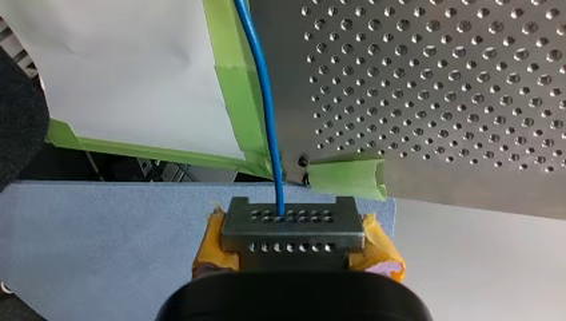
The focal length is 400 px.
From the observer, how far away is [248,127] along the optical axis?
0.414m

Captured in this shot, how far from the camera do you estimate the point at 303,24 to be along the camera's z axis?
308 millimetres

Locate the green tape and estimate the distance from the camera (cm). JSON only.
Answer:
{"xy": [230, 74], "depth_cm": 36.6}

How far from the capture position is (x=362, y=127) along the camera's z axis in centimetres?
37.0

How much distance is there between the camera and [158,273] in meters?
0.601

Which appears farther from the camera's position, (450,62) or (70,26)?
(70,26)

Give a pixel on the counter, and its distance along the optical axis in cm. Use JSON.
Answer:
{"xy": [467, 80], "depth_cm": 30.5}

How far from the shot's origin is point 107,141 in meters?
0.519

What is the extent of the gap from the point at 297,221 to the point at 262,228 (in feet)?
0.035

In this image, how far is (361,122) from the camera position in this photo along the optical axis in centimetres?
36.5

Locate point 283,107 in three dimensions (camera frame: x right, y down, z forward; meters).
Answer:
(-0.001, -0.061, 0.379)

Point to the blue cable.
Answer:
[267, 100]

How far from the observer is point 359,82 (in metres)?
0.337

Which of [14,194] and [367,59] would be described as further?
[14,194]

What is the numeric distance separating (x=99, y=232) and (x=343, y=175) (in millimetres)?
352

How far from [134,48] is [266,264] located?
1.096ft

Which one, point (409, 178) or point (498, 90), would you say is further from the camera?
point (409, 178)

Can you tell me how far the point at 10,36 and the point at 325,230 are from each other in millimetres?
508

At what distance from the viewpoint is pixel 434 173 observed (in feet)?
1.274

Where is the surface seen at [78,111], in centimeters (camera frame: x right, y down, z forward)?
(-25.4, -7.4, 49.5)
